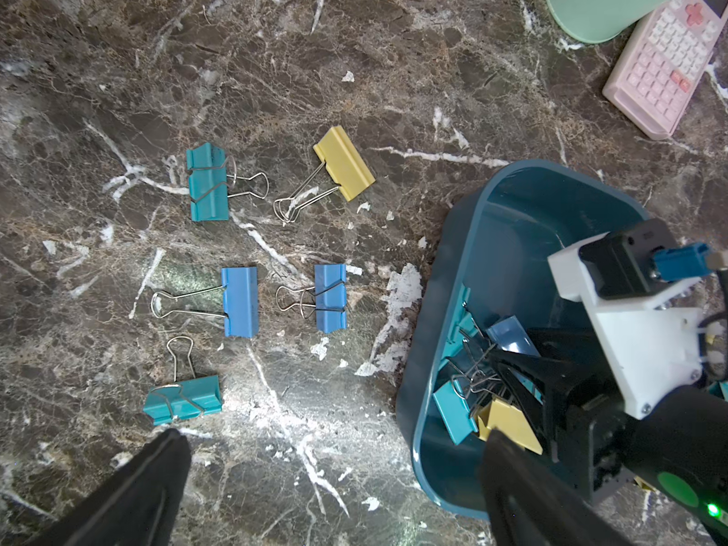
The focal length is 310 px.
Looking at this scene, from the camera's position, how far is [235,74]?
9.11 inches

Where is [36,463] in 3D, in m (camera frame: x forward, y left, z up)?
(0.204, 0.246, -0.134)

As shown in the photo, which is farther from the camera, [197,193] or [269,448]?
[269,448]

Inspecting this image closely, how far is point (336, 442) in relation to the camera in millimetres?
267

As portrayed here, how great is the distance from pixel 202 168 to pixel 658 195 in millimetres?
442

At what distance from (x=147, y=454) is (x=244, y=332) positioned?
16.0 centimetres

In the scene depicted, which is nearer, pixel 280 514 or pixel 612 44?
pixel 280 514

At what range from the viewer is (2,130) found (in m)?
0.190

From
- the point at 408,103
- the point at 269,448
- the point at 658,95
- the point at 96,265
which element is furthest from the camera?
the point at 658,95

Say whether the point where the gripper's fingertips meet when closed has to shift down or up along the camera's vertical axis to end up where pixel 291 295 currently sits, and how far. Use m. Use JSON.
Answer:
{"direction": "up", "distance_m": 0.033}

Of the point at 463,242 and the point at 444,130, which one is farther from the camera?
the point at 444,130

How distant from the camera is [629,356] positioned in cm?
18.6

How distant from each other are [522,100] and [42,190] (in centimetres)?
40.4

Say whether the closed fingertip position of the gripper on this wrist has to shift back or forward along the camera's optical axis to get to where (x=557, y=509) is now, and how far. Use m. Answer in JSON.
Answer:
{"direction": "back", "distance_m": 0.023}

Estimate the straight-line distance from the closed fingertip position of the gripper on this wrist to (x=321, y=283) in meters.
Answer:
0.156

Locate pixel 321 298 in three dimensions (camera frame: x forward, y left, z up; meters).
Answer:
(0.243, 0.035, -0.019)

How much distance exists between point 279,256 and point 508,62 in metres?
0.267

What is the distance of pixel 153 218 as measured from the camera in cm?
21.9

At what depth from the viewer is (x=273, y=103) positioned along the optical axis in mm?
240

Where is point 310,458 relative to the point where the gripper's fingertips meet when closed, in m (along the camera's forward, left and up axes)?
(0.167, 0.037, -0.100)

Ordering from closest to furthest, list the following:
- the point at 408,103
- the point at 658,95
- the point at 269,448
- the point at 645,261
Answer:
the point at 645,261 < the point at 269,448 < the point at 408,103 < the point at 658,95

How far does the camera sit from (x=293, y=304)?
0.825ft

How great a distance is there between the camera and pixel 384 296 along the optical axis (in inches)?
10.77

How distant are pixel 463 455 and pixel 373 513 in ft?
0.313

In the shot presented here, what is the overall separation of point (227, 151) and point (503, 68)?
25.7 cm

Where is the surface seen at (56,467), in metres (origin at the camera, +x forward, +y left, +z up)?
(0.208, 0.234, -0.138)

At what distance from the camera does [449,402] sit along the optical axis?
27.1 centimetres
